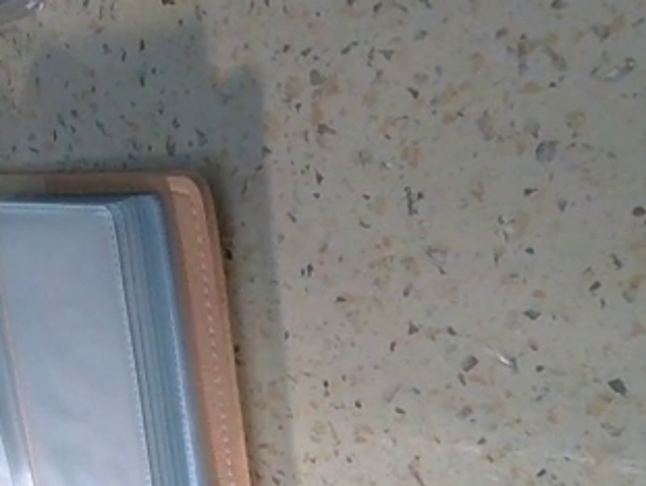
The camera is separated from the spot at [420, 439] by 16.0 centimetres.
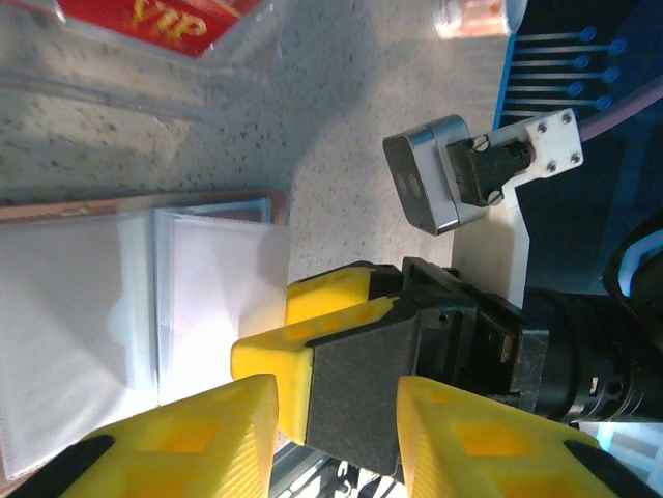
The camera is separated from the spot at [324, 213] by 29.0 centimetres.
